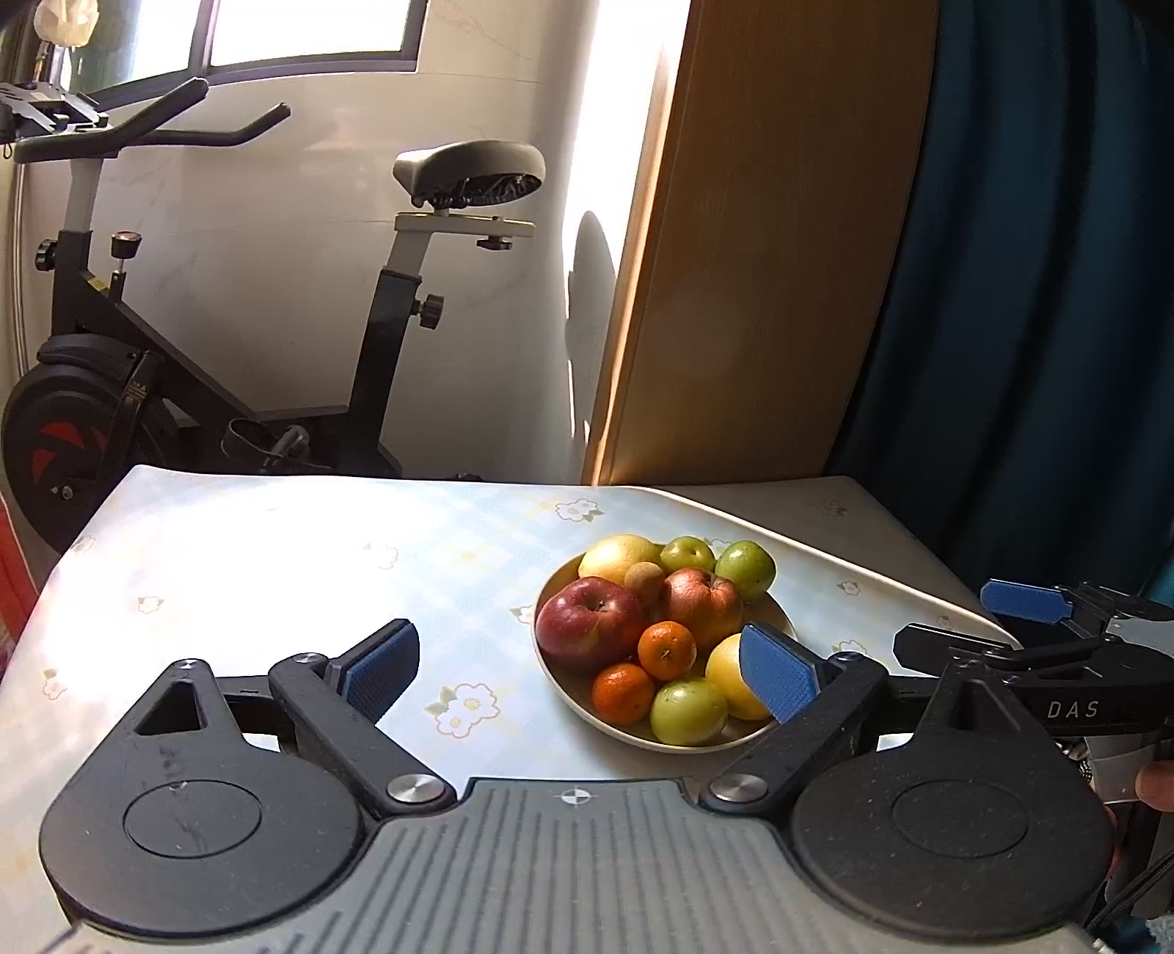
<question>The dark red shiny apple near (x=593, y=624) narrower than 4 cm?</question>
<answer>No.</answer>
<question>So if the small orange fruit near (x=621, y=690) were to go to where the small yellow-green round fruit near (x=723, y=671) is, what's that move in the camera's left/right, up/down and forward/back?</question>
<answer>6.7 cm right, 0.6 cm up, 1.2 cm forward.</answer>
